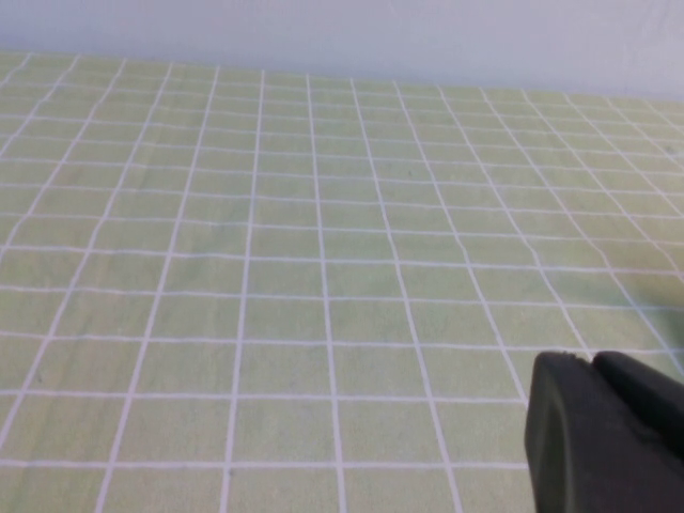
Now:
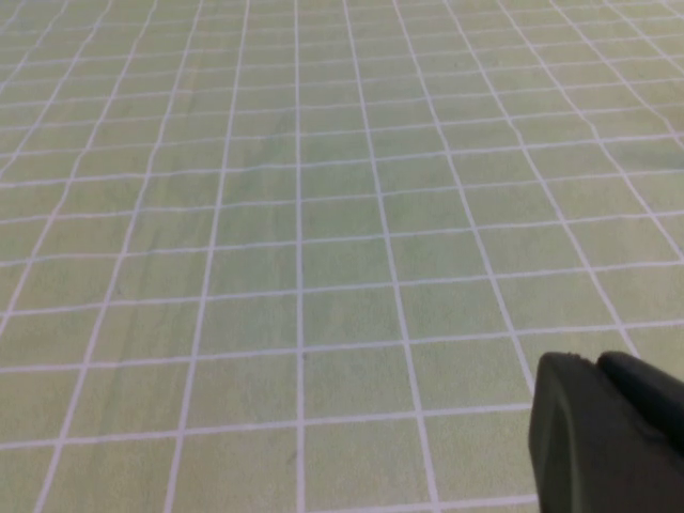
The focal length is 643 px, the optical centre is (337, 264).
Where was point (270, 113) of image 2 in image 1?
[225, 199]
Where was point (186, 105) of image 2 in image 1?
[139, 180]
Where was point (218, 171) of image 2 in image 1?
[164, 255]
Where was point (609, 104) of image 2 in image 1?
[551, 231]
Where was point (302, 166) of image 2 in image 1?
[252, 259]
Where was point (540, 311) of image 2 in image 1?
[476, 443]
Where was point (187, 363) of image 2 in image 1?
[103, 470]
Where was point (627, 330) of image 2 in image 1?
hidden
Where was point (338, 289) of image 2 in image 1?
[274, 398]
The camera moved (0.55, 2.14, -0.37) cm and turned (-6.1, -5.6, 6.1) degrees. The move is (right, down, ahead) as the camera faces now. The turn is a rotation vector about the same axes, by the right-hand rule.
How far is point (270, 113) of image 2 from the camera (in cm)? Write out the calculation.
Match in image 1: (225, 199)
Lens distortion: small
Without the rotation = (225, 199) rotated by (6.1, 5.6, -6.1) degrees = (278, 139)
Disparity in y = 139 - 113 = 26 px
Pixels from centre = 139 - 264 = -125 px
Depth = (focal length × move down - pixels from centre × move ahead) / disparity = (643 × 2.14 - (-125) × (-0.37)) / 26 = (1376.02 - 46.25) / 26 = 1329.77 / 26 = 51.1 cm
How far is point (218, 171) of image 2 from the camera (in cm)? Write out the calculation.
Match in image 1: (164, 255)
Lens distortion: small
Without the rotation = (164, 255) rotated by (6.1, 5.6, -6.1) degrees = (225, 202)
Disparity in y = 202 - 171 = 31 px
Pixels from centre = 202 - 264 = -62 px
Depth = (focal length × move down - pixels from centre × move ahead) / disparity = (643 × 2.14 - (-62) × (-0.37)) / 31 = (1376.02 - 22.94) / 31 = 1353.08 / 31 = 43.6 cm
